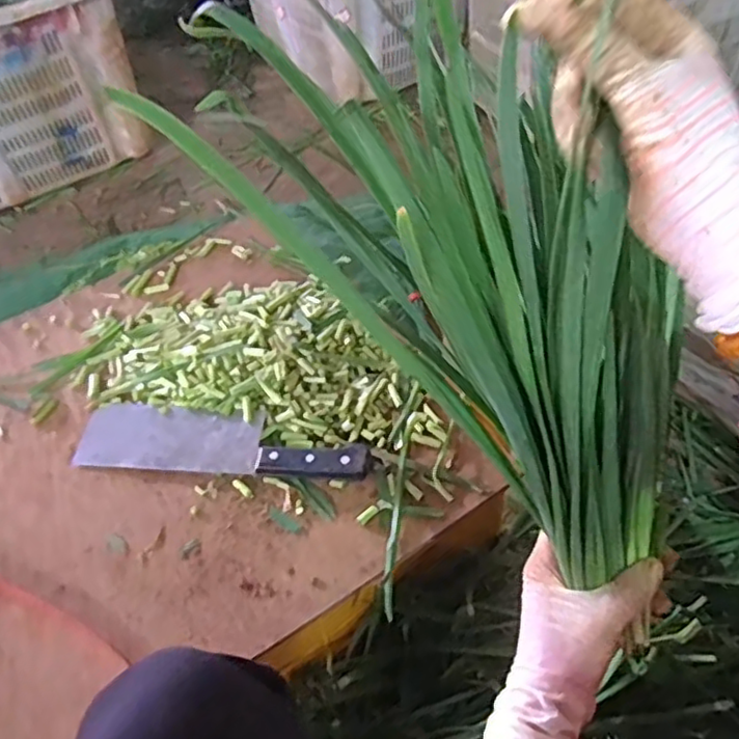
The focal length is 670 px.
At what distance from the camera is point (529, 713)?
367 mm

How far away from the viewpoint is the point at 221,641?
50.2cm

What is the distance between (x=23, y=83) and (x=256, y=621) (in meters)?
1.127

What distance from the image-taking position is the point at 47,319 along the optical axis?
0.728 metres

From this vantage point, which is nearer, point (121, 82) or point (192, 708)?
point (192, 708)

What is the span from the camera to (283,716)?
36.5 cm

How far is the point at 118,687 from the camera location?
1.146ft

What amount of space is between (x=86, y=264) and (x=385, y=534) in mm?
919

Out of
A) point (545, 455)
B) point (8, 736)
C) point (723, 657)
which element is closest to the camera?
point (545, 455)

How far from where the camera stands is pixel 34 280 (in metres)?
1.161

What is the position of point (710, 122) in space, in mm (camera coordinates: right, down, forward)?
(140, -101, 276)

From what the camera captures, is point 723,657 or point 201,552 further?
point 723,657

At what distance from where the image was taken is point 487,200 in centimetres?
33.3

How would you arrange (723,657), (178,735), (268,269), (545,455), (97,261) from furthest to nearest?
(97,261), (268,269), (723,657), (545,455), (178,735)

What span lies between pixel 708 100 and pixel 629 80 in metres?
0.034

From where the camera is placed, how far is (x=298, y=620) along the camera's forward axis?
515mm

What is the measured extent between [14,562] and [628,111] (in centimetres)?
55.0

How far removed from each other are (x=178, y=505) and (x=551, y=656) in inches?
13.21

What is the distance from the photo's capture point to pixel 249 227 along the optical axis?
2.724 ft

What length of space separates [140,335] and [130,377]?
0.183ft

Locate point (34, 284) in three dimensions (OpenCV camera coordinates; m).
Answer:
(-0.578, -0.146, 1.159)

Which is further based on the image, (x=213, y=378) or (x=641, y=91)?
(x=213, y=378)

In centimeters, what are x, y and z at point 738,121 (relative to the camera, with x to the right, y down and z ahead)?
(15.4, -10.3, 27.9)
